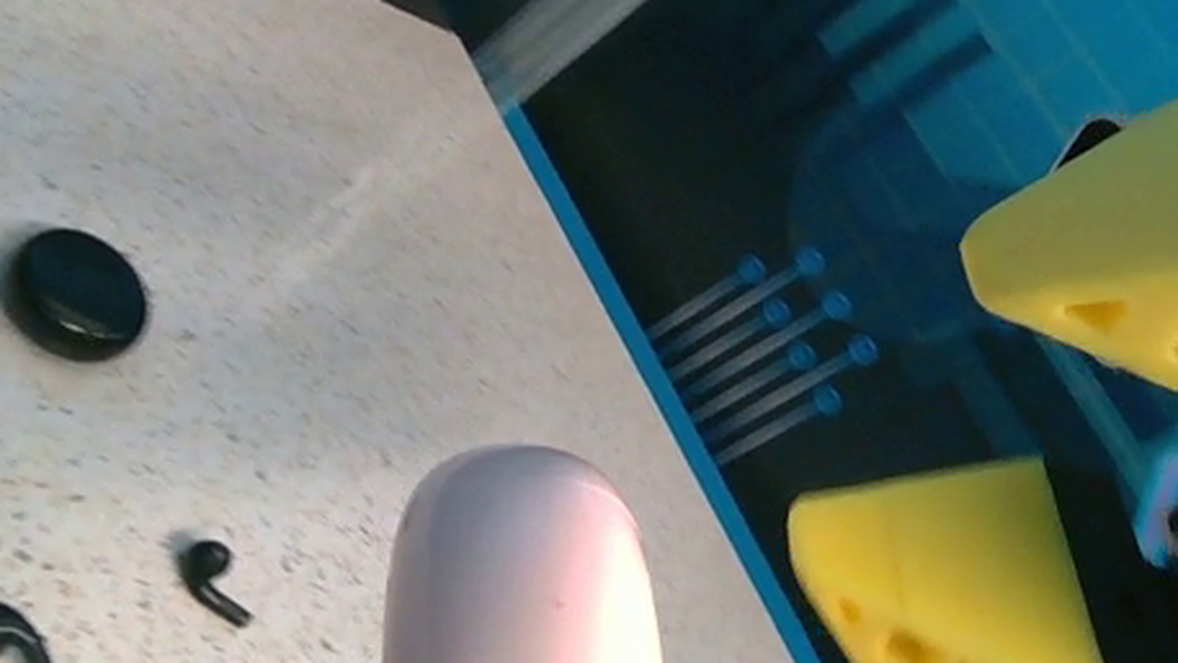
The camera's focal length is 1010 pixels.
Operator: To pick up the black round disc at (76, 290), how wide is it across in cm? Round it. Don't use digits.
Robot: Four centimetres
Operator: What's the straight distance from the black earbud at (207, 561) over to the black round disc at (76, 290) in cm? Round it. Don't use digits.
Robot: Ten centimetres
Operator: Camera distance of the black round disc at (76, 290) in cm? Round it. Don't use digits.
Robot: Thirty-three centimetres
